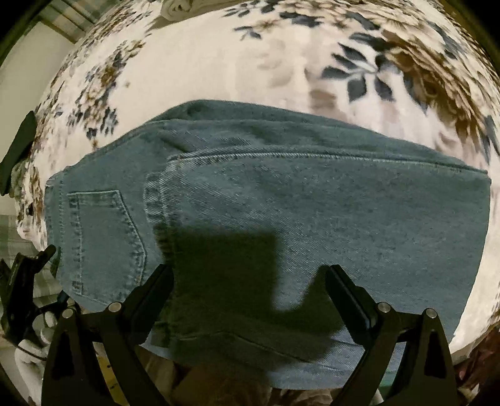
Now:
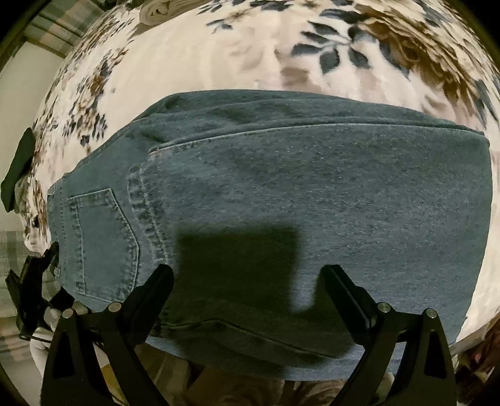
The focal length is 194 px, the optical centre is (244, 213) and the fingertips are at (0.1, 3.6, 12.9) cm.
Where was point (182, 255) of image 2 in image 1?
[194, 267]
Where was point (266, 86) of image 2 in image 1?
[294, 106]
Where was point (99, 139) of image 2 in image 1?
[108, 135]
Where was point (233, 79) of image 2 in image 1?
[261, 94]
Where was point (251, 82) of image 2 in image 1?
[279, 100]
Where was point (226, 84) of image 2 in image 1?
[252, 98]
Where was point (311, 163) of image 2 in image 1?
[335, 193]
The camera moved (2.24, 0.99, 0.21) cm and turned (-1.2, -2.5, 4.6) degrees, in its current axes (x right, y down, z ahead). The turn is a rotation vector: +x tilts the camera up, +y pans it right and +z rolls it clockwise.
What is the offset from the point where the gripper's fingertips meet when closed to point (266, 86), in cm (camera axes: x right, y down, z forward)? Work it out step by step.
Same point in image 1: (294, 106)
Lens distortion: large, but it mostly cancels out here
With the camera's turn undone = (294, 106) rotated by (1.2, 2.5, -4.6) degrees = (295, 95)
Parallax in x = 295 - 266 = 29 px
Pixels from centre = 295 - 244 = 51 px
Depth = (focal length * move right - pixels from centre * move ahead) / parallax = (194 * 2.24 - 51 * 0.21) / 29 = (434.56 - 10.71) / 29 = 423.85 / 29 = 14.6 cm
Right of the camera ~ 2.0 cm
Down from the camera ~ -11.4 cm
From the fingertips = (right, down, depth) - fingertips = (2.0, -11.4, 14.6) - (0.1, 3.6, 12.9) = (1.9, -15.0, 1.7) cm
Between the fingers? no
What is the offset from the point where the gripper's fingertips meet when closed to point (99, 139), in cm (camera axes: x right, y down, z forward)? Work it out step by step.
Same point in image 1: (108, 135)
Lens distortion: too large to triangulate
Estimated depth ~ 20.8 cm
Right of the camera ~ -21.2 cm
Down from the camera ~ -10.8 cm
From the fingertips = (right, down, depth) - fingertips = (-21.2, -10.8, 20.8) - (0.1, 3.6, 12.9) = (-21.3, -14.4, 7.9) cm
Between the fingers? no
